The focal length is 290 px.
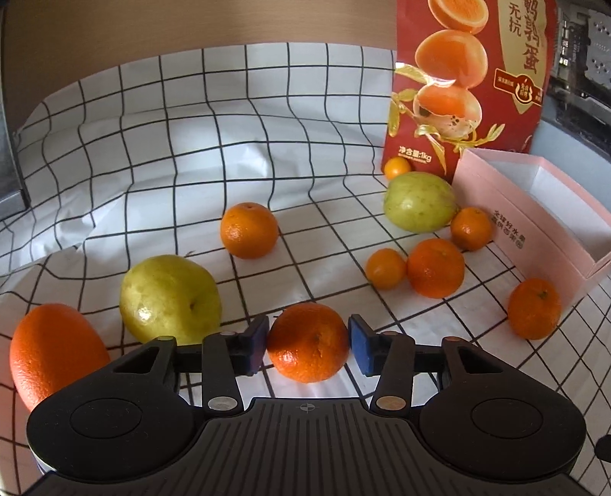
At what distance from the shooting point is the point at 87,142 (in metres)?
0.205

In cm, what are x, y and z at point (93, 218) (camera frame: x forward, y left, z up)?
(21.6, 20.2, 3.2)

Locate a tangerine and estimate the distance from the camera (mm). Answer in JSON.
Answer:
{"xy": [307, 343], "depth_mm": 122}

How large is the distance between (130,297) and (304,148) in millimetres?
223

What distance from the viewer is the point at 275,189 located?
10.76 inches

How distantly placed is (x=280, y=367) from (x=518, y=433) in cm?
10.5

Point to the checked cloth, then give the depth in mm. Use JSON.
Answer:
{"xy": [191, 133], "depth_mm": 237}

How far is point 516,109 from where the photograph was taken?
0.842 ft

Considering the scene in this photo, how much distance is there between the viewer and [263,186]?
0.265 metres

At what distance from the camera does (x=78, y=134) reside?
0.197 metres

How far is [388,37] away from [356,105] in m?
0.109

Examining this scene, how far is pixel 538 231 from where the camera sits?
0.193 metres

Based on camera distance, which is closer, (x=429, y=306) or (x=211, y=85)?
(x=429, y=306)

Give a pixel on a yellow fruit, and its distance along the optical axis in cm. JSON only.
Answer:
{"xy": [169, 299], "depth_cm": 13.4}

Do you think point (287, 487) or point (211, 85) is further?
point (211, 85)

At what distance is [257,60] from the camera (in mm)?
259

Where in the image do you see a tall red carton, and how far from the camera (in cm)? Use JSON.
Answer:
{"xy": [469, 76], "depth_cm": 23.7}

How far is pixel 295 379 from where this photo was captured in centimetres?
12.8

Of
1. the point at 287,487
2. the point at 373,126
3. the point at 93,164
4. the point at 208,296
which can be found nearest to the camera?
the point at 287,487

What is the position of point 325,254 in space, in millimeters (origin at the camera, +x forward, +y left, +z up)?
(237, -16, -2)

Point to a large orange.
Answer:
[53, 351]

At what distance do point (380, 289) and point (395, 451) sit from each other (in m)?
0.169

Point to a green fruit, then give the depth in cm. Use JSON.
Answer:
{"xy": [419, 201], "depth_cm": 22.3}
